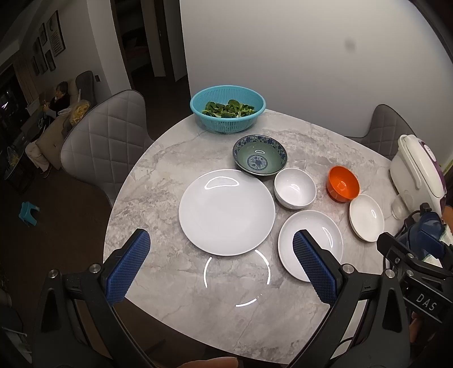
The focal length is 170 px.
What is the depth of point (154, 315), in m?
0.279
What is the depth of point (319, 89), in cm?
84.5
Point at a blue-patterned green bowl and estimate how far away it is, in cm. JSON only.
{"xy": [260, 158], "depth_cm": 53.9}
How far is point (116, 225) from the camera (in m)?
0.413
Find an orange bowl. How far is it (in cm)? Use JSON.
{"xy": [343, 183], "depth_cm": 46.2}
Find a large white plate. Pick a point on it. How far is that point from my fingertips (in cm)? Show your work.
Where the fingertips would meet: at (221, 227), depth ≈ 13.1 cm
Large white plate: at (226, 211), depth ≈ 43.8 cm
Forward = object depth − fingertip depth = 43.8 − 13.1 = 30.7 cm
Right of the fingertips ≈ 1.4 cm
Down from the fingertips ≈ 4.0 cm
Total distance = √(forward² + right² + down²) = √(30.7² + 1.4² + 4.0²) = 31.0 cm
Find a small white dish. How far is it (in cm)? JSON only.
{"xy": [367, 218], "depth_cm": 39.1}
